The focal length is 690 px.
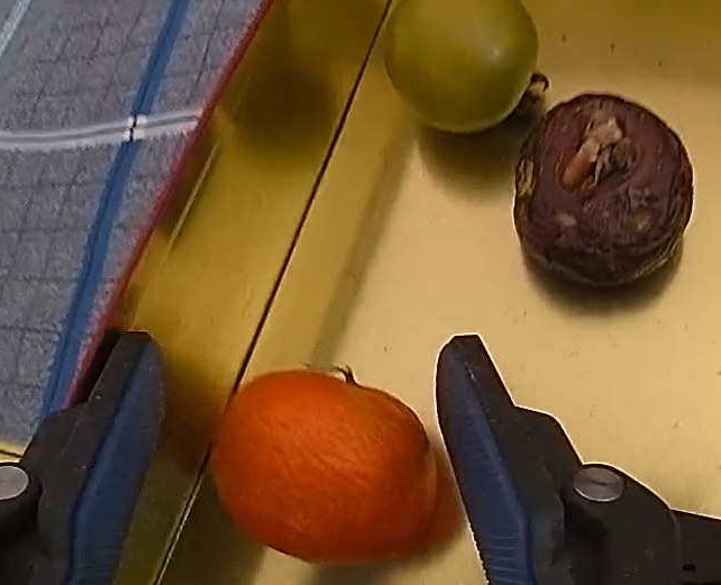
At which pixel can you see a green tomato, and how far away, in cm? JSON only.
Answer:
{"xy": [462, 51], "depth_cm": 14.2}

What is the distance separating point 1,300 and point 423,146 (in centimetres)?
13.8

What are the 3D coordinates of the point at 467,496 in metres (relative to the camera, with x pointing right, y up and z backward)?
(0.016, -0.031, -0.100)

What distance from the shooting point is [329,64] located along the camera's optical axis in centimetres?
16.4

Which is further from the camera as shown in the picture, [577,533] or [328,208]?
[328,208]

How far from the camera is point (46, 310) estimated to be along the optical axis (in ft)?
0.624

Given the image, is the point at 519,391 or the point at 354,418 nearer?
the point at 354,418

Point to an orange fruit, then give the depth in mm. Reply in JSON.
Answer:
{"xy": [324, 464], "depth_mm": 115}

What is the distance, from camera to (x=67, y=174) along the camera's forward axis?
0.211 metres

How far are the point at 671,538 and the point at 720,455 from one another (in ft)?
0.193

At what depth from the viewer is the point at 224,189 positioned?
137 millimetres

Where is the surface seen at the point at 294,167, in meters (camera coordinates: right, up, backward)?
(-0.015, 0.029, -0.161)

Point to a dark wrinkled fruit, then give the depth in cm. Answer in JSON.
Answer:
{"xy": [605, 189], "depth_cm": 12.6}

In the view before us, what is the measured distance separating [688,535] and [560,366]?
62 mm

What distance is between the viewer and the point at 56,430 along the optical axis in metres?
0.090

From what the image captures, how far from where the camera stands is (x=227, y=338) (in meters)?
0.151

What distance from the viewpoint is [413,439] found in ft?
0.405

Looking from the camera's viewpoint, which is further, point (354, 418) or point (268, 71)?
point (268, 71)

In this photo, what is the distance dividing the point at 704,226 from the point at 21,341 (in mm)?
185

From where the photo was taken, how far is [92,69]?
0.760 ft
